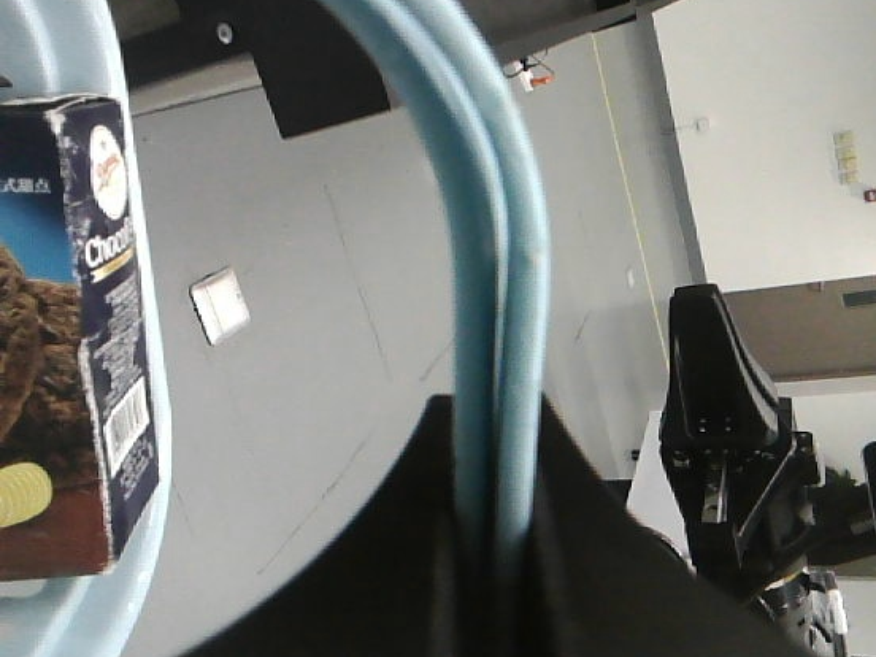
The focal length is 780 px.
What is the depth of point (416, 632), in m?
0.06
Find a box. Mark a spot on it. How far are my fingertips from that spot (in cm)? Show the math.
Where the fingertips would meet: pixel (490, 445), depth ~ 12.0 cm
Box: pixel (75, 402), depth ~ 19.3 cm
Forward = object depth - fingertip depth = 19.3 - 12.0 = 7.3 cm
Right of the fingertips ~ -10.1 cm
Down from the fingertips ~ 0.7 cm
Distance = sqrt(forward**2 + right**2 + down**2) = sqrt(7.3**2 + (-10.1)**2 + 0.7**2) = 12.5 cm
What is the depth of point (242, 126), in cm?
155.6
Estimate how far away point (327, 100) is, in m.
0.55
